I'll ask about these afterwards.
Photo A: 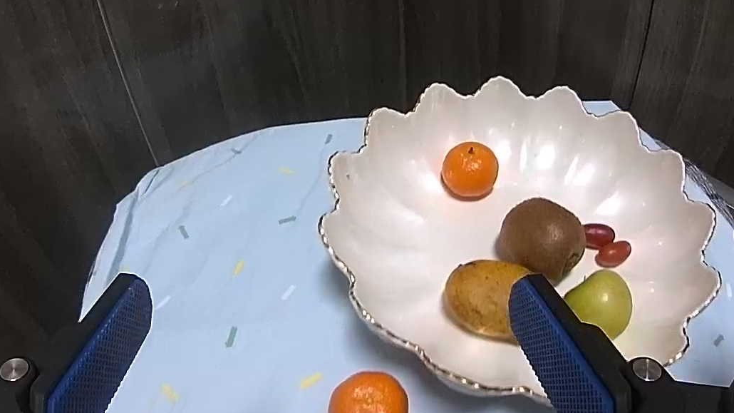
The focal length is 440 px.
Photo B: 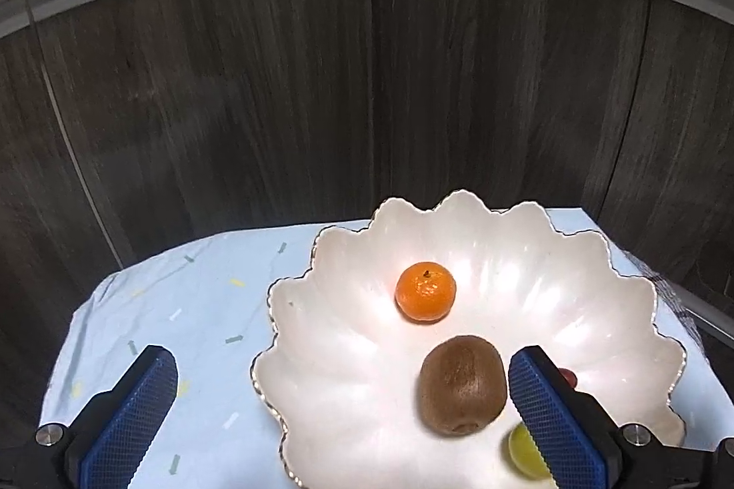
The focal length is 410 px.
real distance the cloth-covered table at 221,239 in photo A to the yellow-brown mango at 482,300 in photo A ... 20.9 cm
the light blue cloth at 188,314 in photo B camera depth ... 33.3 cm
